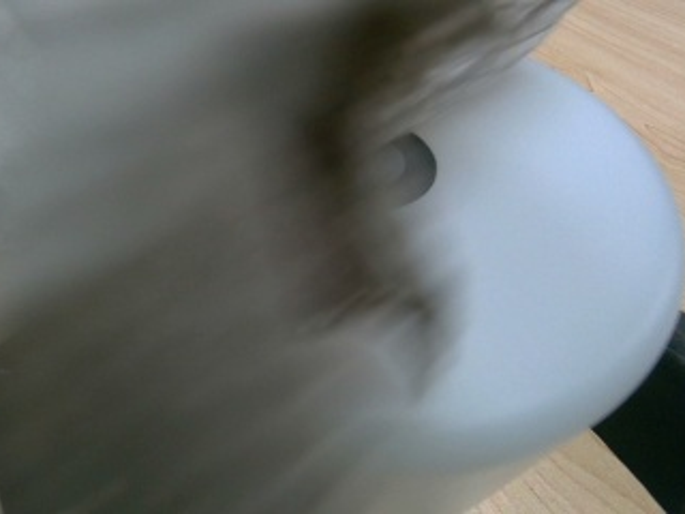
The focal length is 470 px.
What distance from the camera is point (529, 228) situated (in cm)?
6.2

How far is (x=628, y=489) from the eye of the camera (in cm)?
15.4

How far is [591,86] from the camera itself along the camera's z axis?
0.986ft

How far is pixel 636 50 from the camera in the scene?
330mm

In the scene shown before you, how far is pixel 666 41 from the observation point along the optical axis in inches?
13.31

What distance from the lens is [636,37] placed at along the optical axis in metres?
0.341

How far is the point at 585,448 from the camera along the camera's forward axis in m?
0.162
